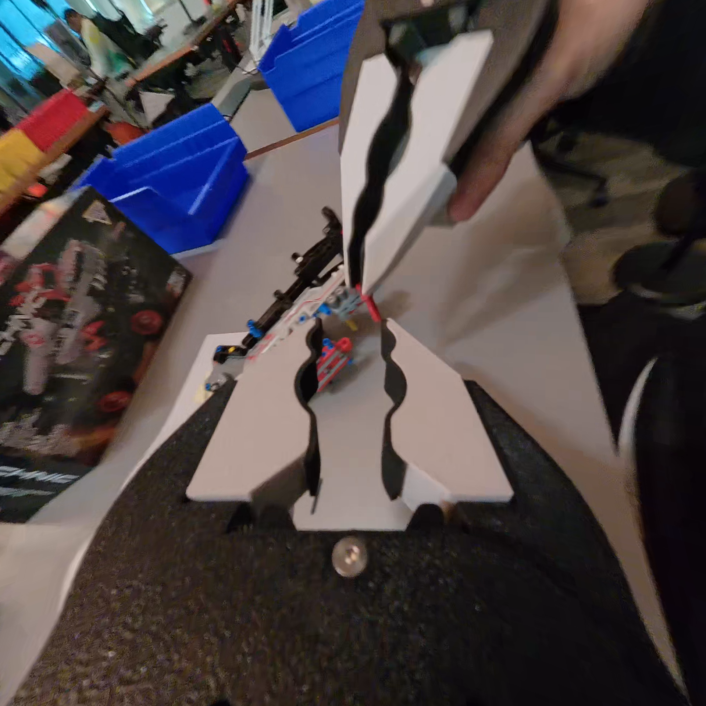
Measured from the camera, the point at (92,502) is twenty-eight centimetres away.
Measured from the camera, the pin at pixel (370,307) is sixteen centimetres away.
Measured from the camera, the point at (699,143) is sixteen centimetres away.
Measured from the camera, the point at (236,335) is thirty-three centimetres away.
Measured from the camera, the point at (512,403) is nineteen centimetres away.
